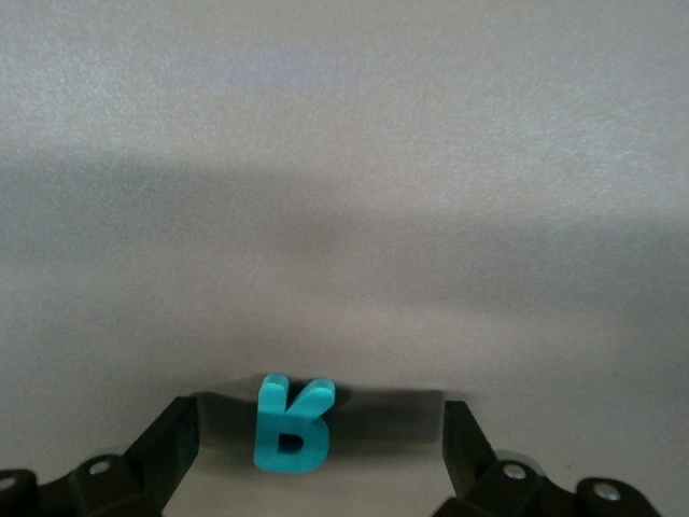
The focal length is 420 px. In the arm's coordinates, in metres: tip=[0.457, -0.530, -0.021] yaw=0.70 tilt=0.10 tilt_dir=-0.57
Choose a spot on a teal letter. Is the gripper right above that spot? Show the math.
Teal letter: at (293, 435)
Going straight down, the gripper lands at: (321, 421)
Error right in the image ~ -0.009 m
Error up in the image ~ 0.005 m (measured parallel to the ground, though from here the point appears below the landing spot)
Image right, in the arm's axes = (cos(yaw), sin(yaw)) = (cos(0.70), sin(0.70)) = (0.765, 0.644)
Image up, in the arm's axes = (-sin(yaw), cos(yaw)) = (-0.644, 0.765)
Move = error right * image right + error up * image up = -0.009 * (0.765, 0.644) + 0.005 * (-0.644, 0.765) = (-0.010, -0.002) m
Target = tip + move = (0.457, -0.530) + (-0.010, -0.002) = (0.447, -0.532) m
Distance to move = sqrt((-0.010)**2 + (-0.002)**2) = 0.010 m
Lined up (within 0.02 m)? 0.010 < 0.02, so yes
